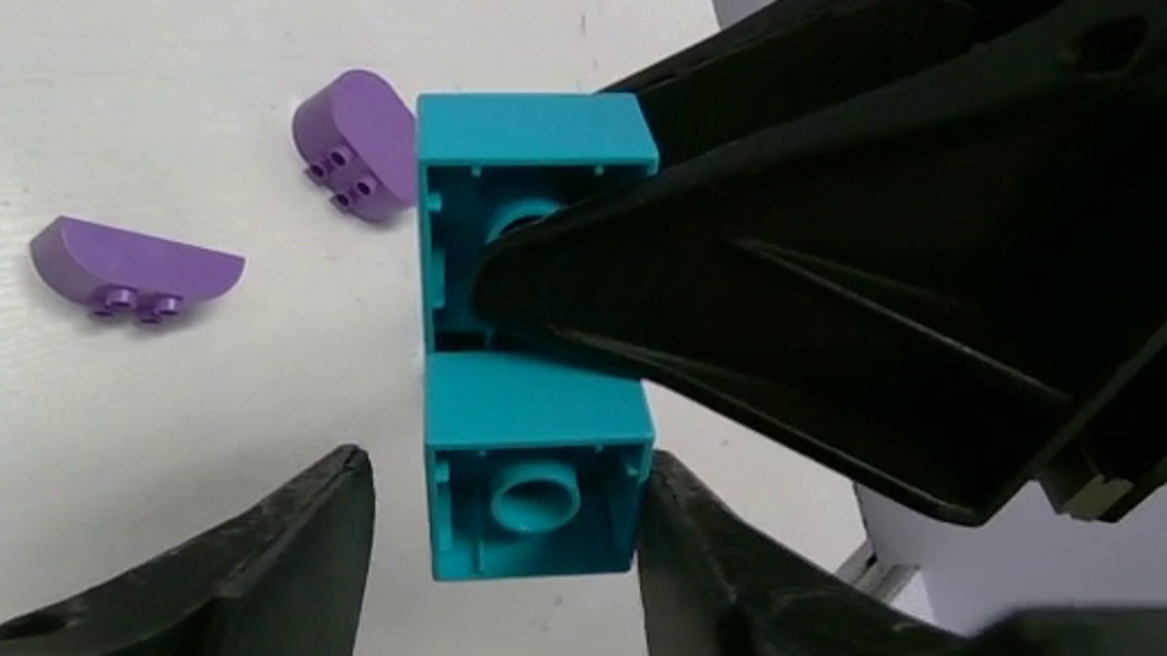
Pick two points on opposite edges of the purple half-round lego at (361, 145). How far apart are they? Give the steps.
Actual size ≈ 5.9 cm
Edge pixels: (320, 90), (407, 206)
Size in the image = √((407 - 320)² + (206 - 90)²) = 145 px
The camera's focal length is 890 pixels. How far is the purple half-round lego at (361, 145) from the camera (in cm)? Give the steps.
Distance = focal length · actual size / size in the image = 890 · 5.9 / 145 = 36.2 cm
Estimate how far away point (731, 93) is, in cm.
13.5
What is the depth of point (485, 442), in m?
0.12
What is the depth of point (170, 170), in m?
0.34
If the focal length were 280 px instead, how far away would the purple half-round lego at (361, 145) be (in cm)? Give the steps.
Distance = focal length · actual size / size in the image = 280 · 5.9 / 145 = 11.4 cm
